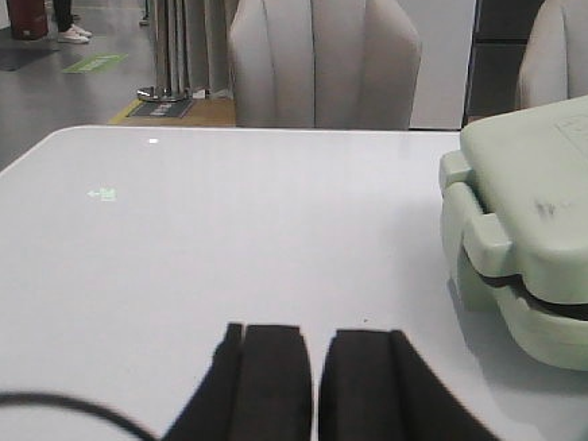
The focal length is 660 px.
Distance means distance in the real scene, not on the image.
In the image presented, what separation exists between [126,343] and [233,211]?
8.95 inches

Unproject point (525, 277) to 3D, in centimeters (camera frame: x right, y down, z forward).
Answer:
(13.4, 3.3, 37.9)

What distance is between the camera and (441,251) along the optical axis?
57.0cm

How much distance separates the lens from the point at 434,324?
465 millimetres

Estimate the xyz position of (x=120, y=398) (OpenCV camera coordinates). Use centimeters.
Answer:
(-10.1, 10.4, 39.6)

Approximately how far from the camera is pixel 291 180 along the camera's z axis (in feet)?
2.399

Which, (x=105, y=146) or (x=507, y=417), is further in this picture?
(x=105, y=146)

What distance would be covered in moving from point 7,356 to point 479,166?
35.2 cm

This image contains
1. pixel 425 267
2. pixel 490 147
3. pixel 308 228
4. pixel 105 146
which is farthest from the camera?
pixel 105 146

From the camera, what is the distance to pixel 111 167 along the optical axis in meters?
0.756

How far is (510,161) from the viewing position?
472 mm

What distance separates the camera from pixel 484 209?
0.474 m

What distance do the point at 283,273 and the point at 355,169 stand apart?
262 millimetres

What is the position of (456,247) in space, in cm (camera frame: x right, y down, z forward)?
(11.5, 1.9, 46.5)

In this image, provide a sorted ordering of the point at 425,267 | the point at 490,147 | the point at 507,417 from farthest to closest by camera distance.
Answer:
1. the point at 425,267
2. the point at 490,147
3. the point at 507,417

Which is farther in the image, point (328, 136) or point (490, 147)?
point (328, 136)

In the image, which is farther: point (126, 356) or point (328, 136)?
point (328, 136)

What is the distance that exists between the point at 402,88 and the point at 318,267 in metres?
1.224

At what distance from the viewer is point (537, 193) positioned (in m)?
0.416

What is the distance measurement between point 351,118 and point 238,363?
1715 millimetres

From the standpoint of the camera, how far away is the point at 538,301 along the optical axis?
1.251 ft

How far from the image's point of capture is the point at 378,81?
1711 mm
